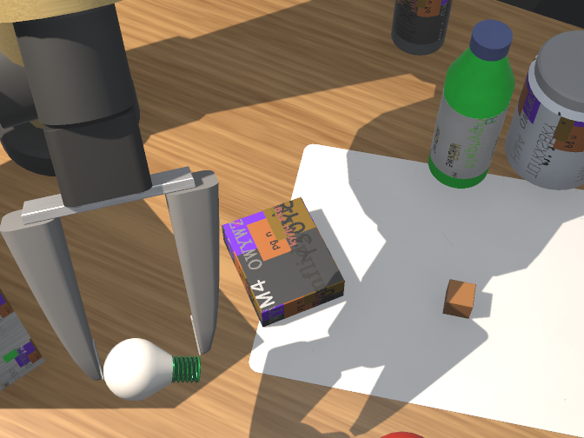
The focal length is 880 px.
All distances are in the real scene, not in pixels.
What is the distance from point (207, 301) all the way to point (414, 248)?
0.886ft

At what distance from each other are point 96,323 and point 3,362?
8.1cm

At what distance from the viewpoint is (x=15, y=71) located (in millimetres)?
689

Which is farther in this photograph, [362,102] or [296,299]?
[362,102]

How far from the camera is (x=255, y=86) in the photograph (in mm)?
837

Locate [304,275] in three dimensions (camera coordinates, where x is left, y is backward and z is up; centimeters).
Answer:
(-1.0, -69.6, -4.5)

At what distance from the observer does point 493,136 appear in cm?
71.6

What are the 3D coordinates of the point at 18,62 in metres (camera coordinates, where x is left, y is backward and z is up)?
(0.212, -0.684, 0.122)

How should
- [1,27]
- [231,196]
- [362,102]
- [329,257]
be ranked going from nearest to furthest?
[1,27] < [329,257] < [231,196] < [362,102]

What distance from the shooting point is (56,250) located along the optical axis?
0.482 metres

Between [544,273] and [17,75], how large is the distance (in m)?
0.455

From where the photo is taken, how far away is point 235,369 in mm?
683

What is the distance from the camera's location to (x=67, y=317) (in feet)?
1.644

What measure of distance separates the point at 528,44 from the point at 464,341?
334mm

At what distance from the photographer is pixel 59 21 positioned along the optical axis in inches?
16.98

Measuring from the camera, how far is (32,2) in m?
0.417

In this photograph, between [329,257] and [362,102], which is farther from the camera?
[362,102]
